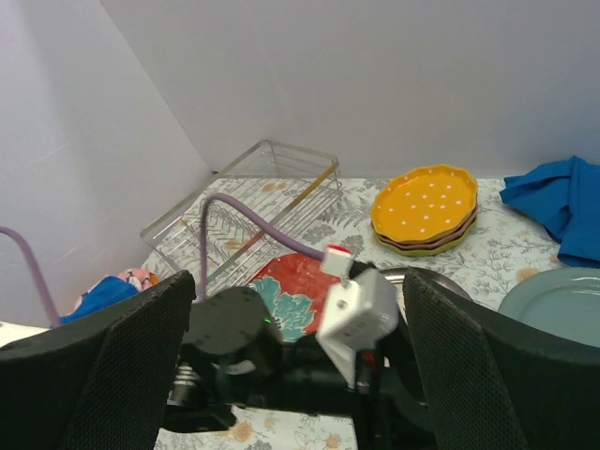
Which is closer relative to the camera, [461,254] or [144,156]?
[461,254]

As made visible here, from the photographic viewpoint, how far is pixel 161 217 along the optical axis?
40.40 inches

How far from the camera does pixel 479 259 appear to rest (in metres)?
0.612

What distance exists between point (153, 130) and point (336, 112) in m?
0.518

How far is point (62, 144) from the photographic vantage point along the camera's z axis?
0.815 metres

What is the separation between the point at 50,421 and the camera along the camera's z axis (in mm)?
66

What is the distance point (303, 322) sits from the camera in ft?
2.091

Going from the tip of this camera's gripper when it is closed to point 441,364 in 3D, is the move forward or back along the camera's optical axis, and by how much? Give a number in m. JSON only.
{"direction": "back", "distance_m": 0.042}

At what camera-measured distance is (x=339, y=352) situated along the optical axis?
0.239 metres

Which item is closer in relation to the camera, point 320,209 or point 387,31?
point 387,31

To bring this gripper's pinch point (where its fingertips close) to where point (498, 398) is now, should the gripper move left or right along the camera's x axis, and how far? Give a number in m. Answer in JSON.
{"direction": "right", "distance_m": 0.043}

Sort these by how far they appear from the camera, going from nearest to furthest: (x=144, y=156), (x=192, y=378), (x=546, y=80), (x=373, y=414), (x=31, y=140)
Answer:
(x=373, y=414) < (x=192, y=378) < (x=546, y=80) < (x=31, y=140) < (x=144, y=156)

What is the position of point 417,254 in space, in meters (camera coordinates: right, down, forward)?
(0.207, 0.045, 0.649)

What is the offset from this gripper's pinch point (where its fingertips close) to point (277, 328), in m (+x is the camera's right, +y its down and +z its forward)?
(-0.016, 0.056, 0.129)

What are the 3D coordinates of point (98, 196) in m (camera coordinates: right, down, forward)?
(-0.491, -0.080, 0.892)

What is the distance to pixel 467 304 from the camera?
0.340ft

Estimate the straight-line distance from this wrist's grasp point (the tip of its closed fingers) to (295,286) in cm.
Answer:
56.0

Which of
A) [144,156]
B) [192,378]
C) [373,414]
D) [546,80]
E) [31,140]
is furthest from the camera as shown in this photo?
[144,156]

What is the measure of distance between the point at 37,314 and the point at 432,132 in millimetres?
932

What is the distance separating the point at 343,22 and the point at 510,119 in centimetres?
35.0

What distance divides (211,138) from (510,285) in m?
0.849

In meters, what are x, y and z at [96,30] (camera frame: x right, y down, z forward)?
(-0.479, -0.466, 0.854)

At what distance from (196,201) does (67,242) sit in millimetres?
356

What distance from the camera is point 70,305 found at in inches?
33.80

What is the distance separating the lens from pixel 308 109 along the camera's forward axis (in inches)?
33.20

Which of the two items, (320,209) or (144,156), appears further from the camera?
(144,156)

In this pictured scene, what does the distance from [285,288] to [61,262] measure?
1.751ft
